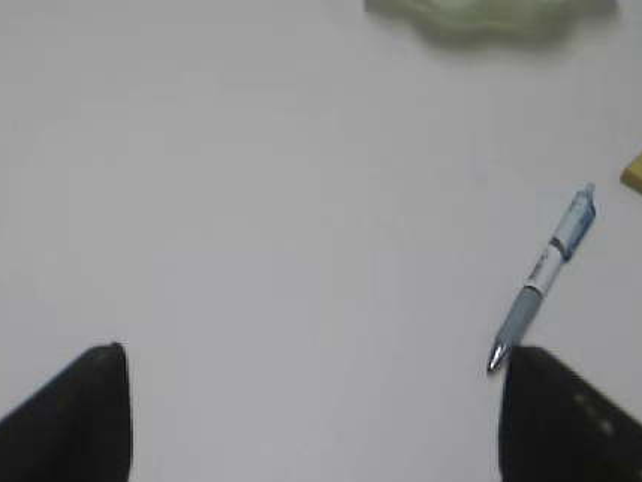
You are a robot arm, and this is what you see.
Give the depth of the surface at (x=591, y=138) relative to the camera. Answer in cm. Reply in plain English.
I'd estimate 49.3 centimetres.
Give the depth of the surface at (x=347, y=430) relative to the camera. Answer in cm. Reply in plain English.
I'd estimate 37.1 centimetres.
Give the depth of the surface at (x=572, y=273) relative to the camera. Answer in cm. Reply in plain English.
I'd estimate 42.9 centimetres.
